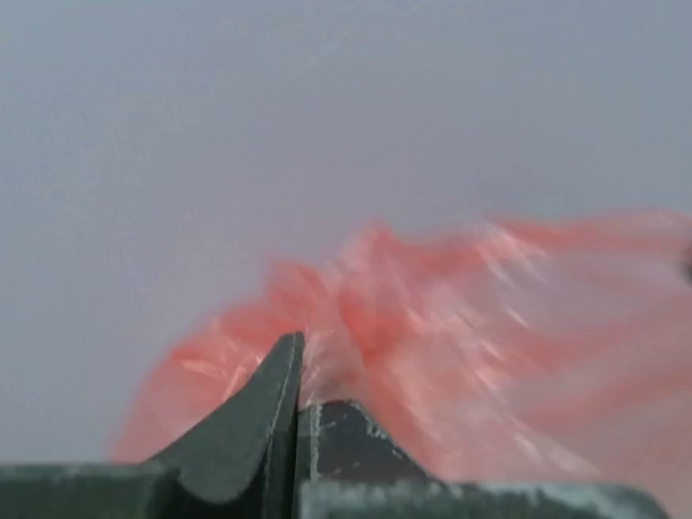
Q1. Say which is more distant from the camera: the surface at <276, 380> or the surface at <597, 68>.
A1. The surface at <597, 68>

Q2. How far does the surface at <75, 103> sit from the surface at <181, 196> (cm)?
A2. 9 cm

Q3. Distance from camera to the surface at <132, 7>: does it exceed 20 cm? (yes/no)
A3. Yes

Q4. From this vantage point, how far off is the surface at <75, 103> (cm)?
A4. 40 cm

Q5. Please give distance of the surface at <174, 81> from the surface at <51, 342>. [cm]
A5. 19 cm

Q6. Need depth of the surface at <174, 81> from the camera. [cm]
A6. 40 cm

Q7. depth of the surface at <181, 196>
[cm]
A7. 40 cm

Q8. How far off is the surface at <276, 380> from the surface at <597, 68> (cm)?
A8. 36 cm

